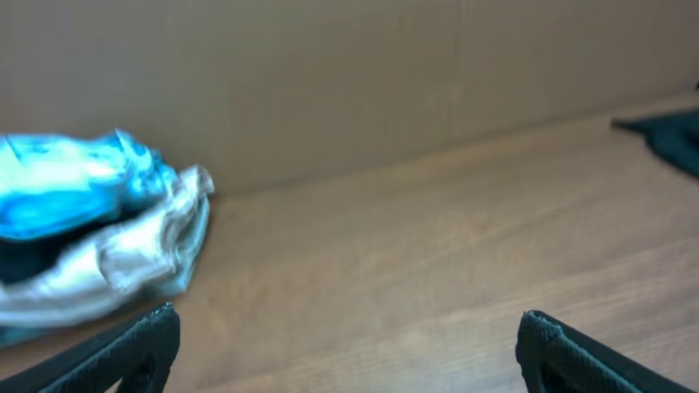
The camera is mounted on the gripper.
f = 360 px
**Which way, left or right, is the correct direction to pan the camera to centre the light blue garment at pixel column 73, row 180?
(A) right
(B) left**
(B)

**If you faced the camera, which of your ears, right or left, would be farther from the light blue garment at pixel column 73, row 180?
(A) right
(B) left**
(B)

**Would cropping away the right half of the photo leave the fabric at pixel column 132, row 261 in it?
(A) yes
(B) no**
(A)

